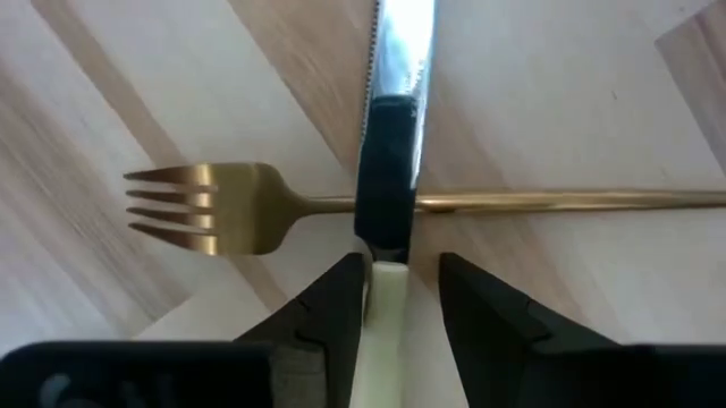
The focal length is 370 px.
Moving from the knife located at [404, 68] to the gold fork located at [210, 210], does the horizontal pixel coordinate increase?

no

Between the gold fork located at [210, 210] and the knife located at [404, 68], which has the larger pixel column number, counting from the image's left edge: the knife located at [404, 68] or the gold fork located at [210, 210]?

the knife

